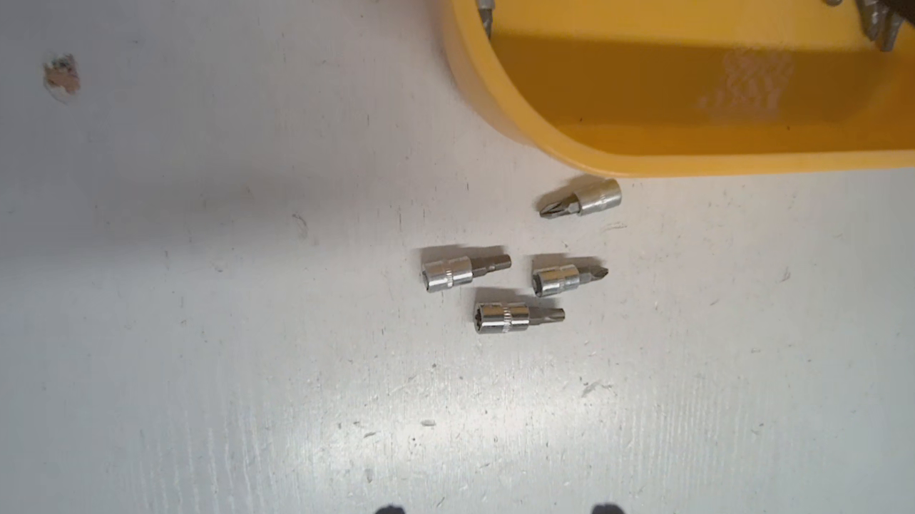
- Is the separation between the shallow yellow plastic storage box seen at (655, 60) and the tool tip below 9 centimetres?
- No
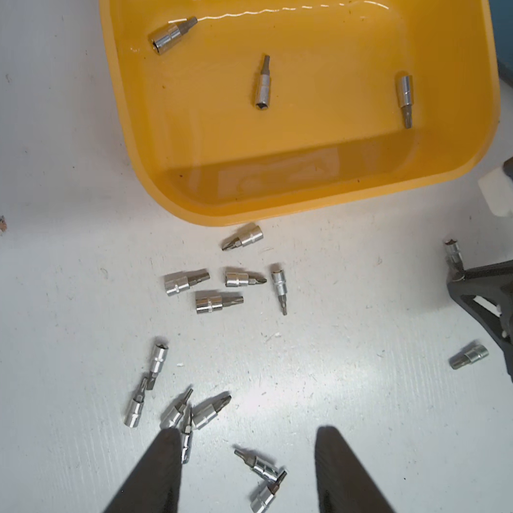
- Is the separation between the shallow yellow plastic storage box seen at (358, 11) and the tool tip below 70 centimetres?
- Yes
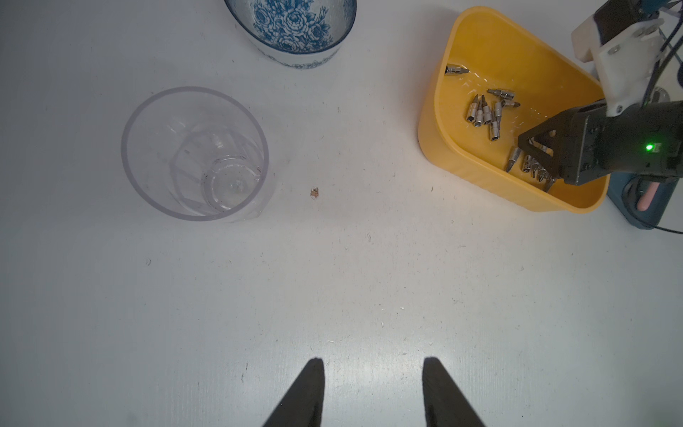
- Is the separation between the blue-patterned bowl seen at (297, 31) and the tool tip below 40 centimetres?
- Yes
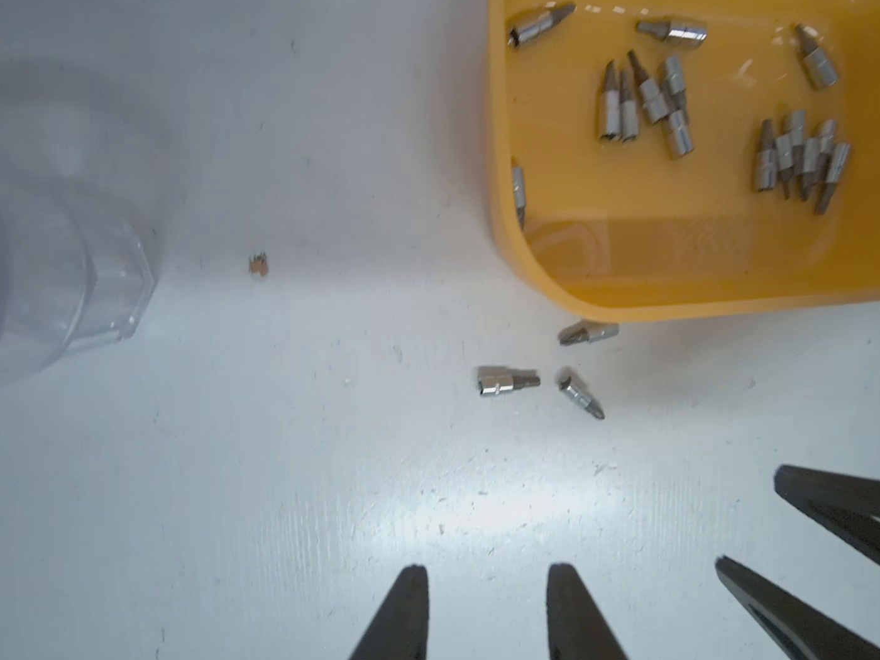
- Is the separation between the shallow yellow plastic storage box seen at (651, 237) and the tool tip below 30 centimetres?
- Yes
